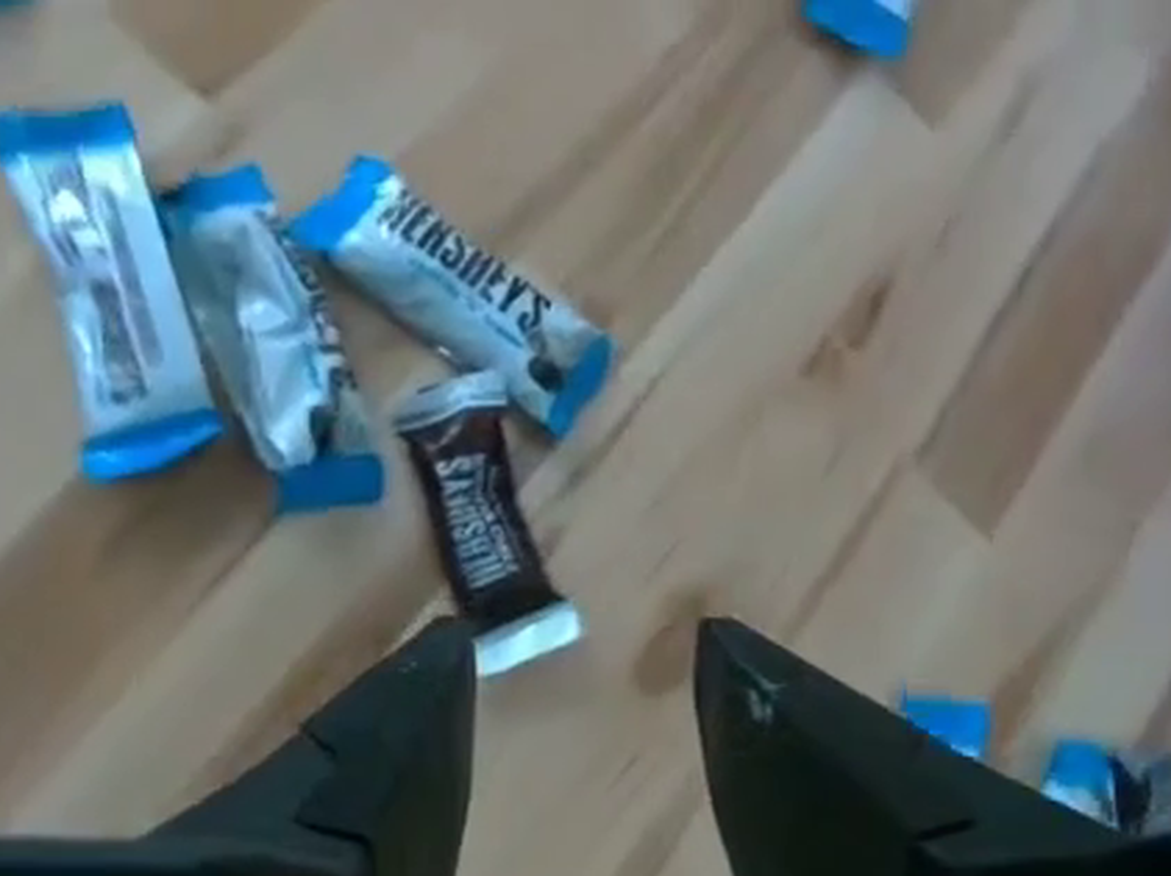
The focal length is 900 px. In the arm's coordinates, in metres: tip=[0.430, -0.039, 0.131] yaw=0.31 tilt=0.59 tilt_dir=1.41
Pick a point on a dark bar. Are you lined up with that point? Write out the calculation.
Dark bar: at (474, 521)
Where the gripper would land: (403, 665)
Offset right in the picture ≈ 0.016 m
Offset up in the picture ≈ 0.037 m
Picture right, in the arm's axes = (cos(yaw), sin(yaw)) = (cos(0.31), sin(0.31)) = (0.952, 0.305)
Picture up, in the arm's axes = (-sin(yaw), cos(yaw)) = (-0.305, 0.952)
Move = offset right * picture right + offset up * picture up = 0.016 * (0.952, 0.305) + 0.037 * (-0.305, 0.952) = (0.004, 0.040) m
Target = tip + move = (0.430, -0.039) + (0.004, 0.040) = (0.434, 0.001) m
Length of the move = sqrt(0.004^2 + 0.040^2) = 0.040 m
Lined up (within 0.02 m)? 0.040 >= 0.02, so no
